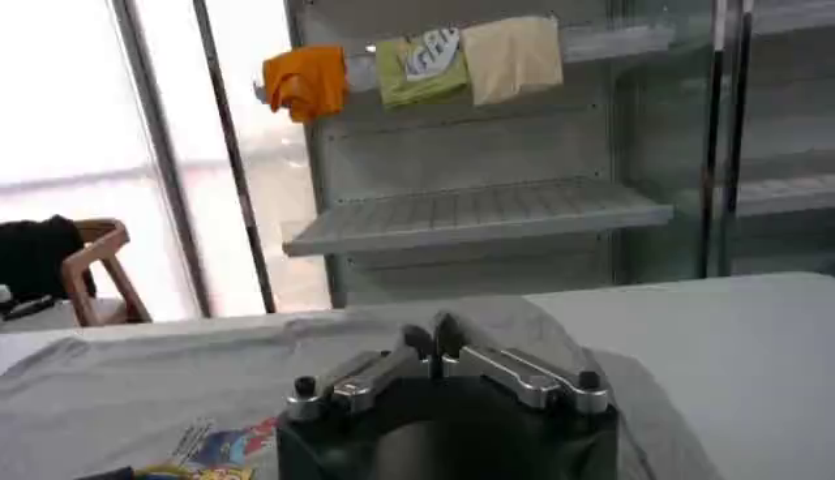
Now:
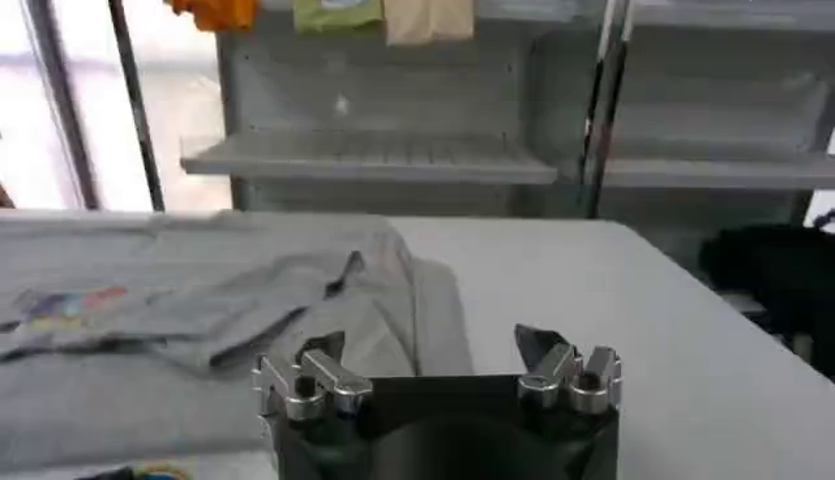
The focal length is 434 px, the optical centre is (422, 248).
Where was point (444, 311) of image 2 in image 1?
[661, 426]
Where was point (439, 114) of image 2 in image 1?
[524, 163]
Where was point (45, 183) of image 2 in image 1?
[162, 275]
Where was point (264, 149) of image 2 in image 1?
[358, 223]
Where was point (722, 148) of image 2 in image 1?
out of view
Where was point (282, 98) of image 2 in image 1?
[367, 171]
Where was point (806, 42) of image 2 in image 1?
out of view
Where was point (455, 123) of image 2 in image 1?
[543, 170]
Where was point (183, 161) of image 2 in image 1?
[285, 245]
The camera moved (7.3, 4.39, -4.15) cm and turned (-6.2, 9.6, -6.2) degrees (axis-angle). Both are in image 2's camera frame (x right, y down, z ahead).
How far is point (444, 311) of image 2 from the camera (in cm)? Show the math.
Same point in image 1: (661, 426)
Lens distortion: small
Corrected for the turn = (661, 426) rotated by (6.2, -9.6, 6.2) degrees = (551, 382)
Disparity in x = 551 - 444 = 107 px
Pixels from centre = 551 - 422 = 129 px
Depth = (focal length * move right - pixels from centre * move ahead) / disparity = (434 * 7.3 - 129 * (-4.15)) / 107 = (3168.2 - (-535.35)) / 107 = 3703.55 / 107 = 34.6 cm
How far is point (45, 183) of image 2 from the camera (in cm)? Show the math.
Same point in image 1: (162, 275)
Lens distortion: small
Corrected for the turn = (162, 275) rotated by (6.2, -9.6, 6.2) degrees = (51, 192)
Disparity in y = 192 - 183 = 9 px, too small to triangulate
Depth: about 167.6 cm
